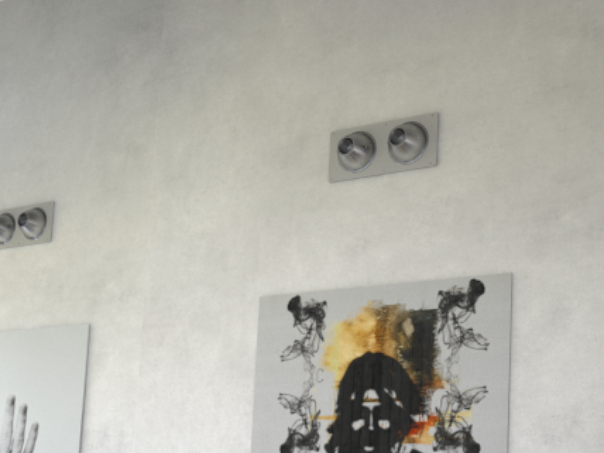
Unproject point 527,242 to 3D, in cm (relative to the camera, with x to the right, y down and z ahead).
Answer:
(172, 14, 989)

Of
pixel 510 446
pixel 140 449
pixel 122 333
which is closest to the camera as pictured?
pixel 510 446

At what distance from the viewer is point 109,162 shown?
43.3 feet

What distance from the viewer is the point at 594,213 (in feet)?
31.7

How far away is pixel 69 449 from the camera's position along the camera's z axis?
12461mm

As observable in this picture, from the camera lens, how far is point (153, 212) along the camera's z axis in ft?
39.6

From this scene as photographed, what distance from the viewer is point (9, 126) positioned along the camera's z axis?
14231mm

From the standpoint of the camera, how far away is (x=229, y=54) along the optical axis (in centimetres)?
1205

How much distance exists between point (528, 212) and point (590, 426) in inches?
69.1

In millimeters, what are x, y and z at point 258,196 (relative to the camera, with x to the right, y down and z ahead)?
(-400, -262, 11420)

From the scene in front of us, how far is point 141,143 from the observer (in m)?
13.0

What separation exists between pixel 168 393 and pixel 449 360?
2.84 m

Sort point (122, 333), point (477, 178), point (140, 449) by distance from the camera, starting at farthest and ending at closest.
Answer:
point (122, 333) > point (140, 449) > point (477, 178)

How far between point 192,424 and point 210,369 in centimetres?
53

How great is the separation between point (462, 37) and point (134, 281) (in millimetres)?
4118

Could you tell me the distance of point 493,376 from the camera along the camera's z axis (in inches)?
383

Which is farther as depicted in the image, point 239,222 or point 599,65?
point 239,222

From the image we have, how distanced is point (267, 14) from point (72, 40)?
9.98 feet

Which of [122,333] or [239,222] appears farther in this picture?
[122,333]

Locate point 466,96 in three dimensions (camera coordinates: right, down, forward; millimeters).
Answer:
(1316, -1035, 10524)

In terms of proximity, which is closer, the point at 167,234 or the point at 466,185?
the point at 466,185

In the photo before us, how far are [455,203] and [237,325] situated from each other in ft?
7.41

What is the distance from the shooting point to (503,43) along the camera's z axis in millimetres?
10469
